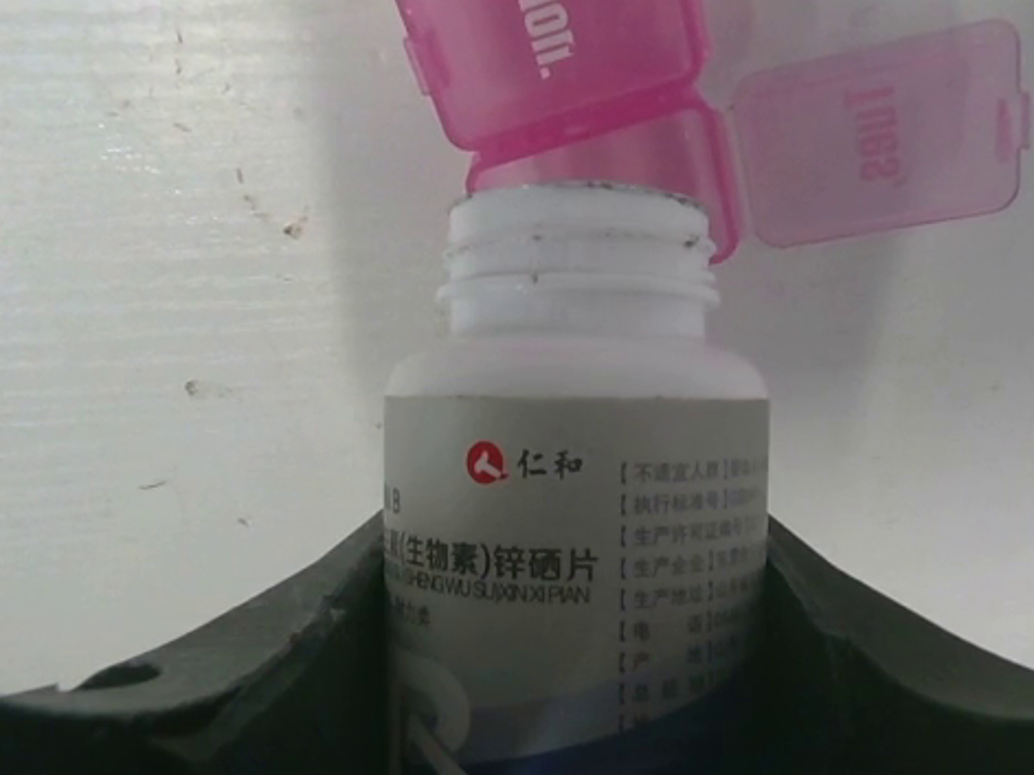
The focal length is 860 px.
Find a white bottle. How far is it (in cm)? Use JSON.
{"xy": [578, 446], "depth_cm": 9.1}
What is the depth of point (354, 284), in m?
0.16
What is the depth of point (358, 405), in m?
0.18
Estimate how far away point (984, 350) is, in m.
0.17
